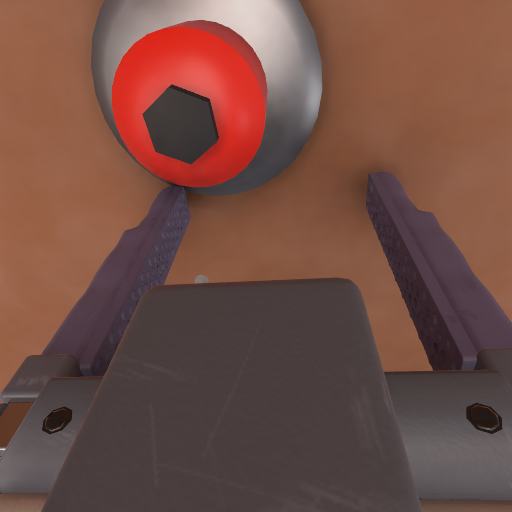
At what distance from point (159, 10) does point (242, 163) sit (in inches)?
2.41

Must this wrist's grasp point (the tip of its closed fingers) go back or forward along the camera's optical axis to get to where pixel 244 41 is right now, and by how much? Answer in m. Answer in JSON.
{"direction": "back", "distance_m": 0.040}

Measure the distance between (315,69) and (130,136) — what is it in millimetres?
73

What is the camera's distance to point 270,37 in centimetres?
12.9

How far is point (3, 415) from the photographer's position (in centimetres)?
7.3

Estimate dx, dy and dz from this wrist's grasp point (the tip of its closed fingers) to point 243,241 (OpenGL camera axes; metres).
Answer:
(-0.015, -0.019, -0.027)

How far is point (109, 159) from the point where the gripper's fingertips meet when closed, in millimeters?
79

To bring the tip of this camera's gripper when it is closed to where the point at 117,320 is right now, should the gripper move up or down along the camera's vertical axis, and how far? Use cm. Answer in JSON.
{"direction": "down", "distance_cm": 4.4}

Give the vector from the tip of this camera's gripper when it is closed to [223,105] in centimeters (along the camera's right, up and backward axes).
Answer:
(-1.8, 1.6, 6.2)

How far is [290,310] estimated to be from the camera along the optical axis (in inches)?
1.80

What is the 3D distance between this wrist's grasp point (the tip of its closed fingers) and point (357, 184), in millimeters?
40

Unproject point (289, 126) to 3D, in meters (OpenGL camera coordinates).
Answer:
(0.013, 0.052, -0.146)

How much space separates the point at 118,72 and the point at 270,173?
73 millimetres

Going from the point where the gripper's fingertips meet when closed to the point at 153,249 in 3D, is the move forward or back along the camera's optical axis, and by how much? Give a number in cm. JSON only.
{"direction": "back", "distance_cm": 4.1}

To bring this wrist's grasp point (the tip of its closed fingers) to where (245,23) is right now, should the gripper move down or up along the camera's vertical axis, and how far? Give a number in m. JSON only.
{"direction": "up", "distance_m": 0.053}

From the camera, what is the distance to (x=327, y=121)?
15.6 centimetres

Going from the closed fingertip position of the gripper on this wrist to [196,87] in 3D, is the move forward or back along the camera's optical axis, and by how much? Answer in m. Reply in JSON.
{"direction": "back", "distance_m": 0.064}

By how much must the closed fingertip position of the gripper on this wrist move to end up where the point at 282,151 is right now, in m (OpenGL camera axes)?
(0.002, 0.016, 0.014)

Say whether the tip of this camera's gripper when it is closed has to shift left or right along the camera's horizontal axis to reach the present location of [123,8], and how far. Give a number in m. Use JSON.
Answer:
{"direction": "left", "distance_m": 0.054}

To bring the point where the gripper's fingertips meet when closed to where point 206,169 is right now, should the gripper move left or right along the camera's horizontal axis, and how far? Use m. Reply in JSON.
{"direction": "left", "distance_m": 0.024}
